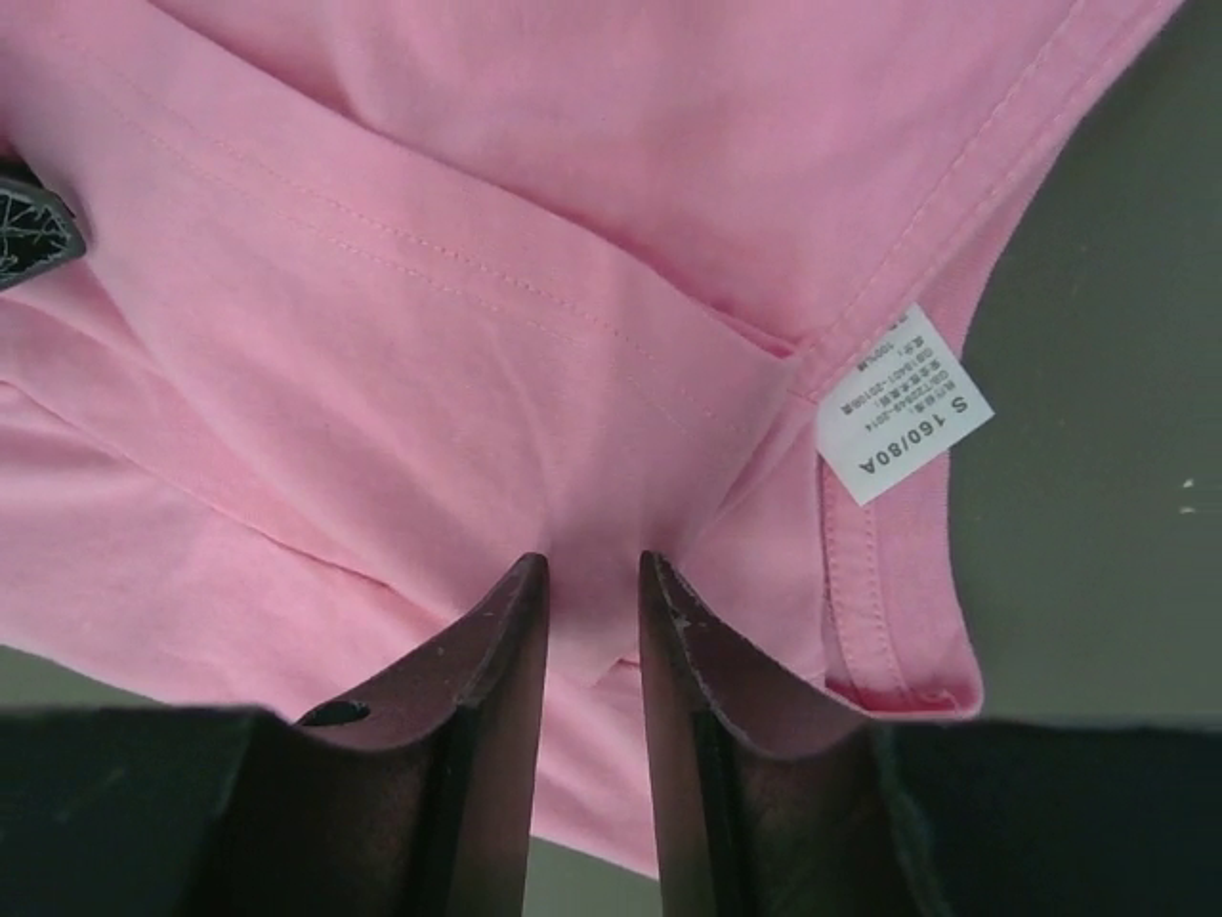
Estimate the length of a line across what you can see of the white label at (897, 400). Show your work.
Physical span ≈ 3.0 cm
Edge pixels: (824, 454), (955, 359)
Apparent span = sqrt((955 - 824)^2 + (454 - 359)^2) = 162 px
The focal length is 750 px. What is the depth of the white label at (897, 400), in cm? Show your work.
Depth = focal length * physical span / apparent span = 750 * 3.0 / 162 = 13.9 cm
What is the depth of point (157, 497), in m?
0.18
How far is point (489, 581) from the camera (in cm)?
15.7
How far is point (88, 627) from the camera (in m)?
0.20
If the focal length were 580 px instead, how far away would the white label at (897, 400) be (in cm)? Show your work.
Depth = focal length * physical span / apparent span = 580 * 3.0 / 162 = 10.7 cm
